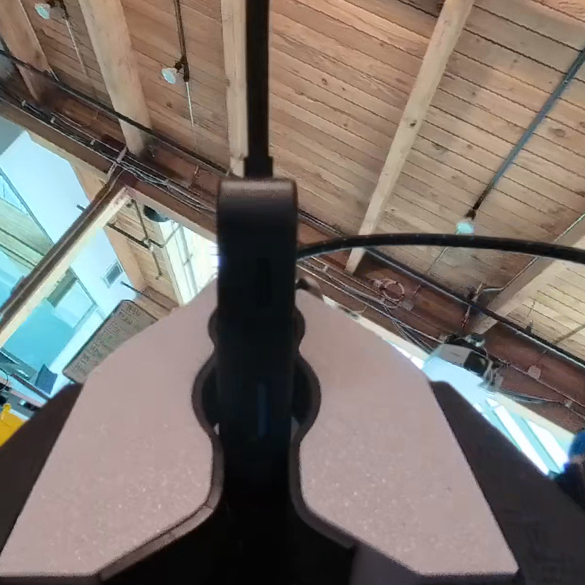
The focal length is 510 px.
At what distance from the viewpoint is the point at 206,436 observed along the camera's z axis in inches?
3.17

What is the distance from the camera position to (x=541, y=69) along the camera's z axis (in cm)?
279.7

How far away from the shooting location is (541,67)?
2.79 metres

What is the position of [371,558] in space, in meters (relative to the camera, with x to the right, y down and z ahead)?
(0.010, 0.035, 0.063)

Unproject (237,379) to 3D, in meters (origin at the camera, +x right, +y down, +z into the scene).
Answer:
(-0.010, 0.016, 0.087)

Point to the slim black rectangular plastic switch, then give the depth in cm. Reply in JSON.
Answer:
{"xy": [256, 253], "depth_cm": 8.2}

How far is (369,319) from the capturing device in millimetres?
4774

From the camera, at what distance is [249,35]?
0.11 m

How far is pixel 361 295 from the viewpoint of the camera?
480.1 centimetres

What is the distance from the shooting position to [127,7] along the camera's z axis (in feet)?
13.19

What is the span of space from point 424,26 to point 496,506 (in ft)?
10.73

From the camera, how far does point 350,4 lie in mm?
3060
